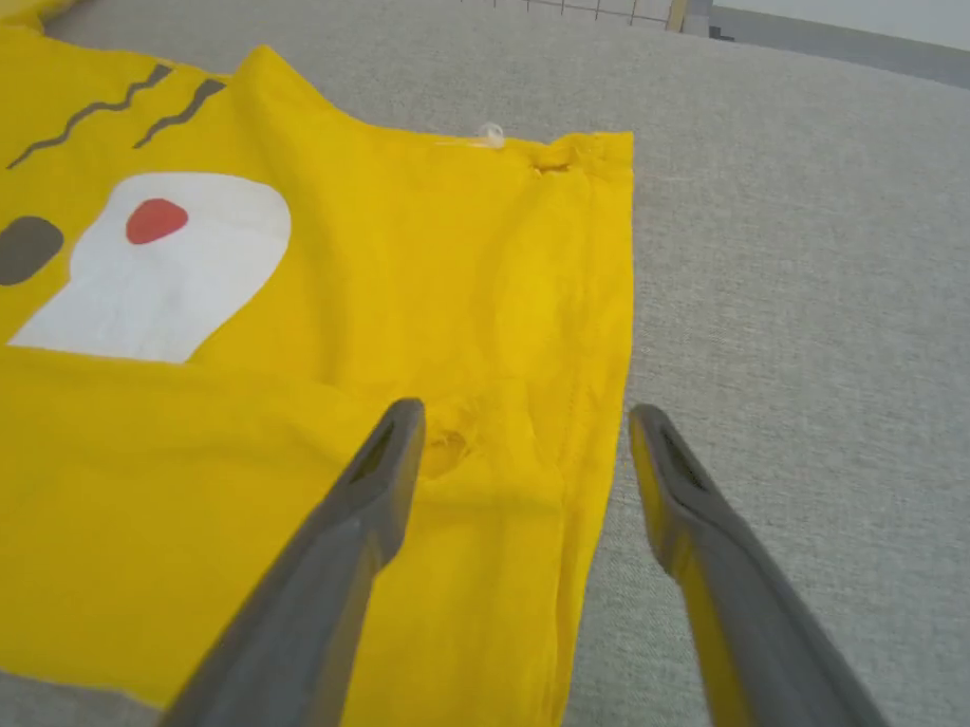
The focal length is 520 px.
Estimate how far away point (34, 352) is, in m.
0.163
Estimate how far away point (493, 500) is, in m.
0.140
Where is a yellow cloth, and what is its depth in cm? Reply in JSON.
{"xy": [278, 265], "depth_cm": 18.5}
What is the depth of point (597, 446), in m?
0.157
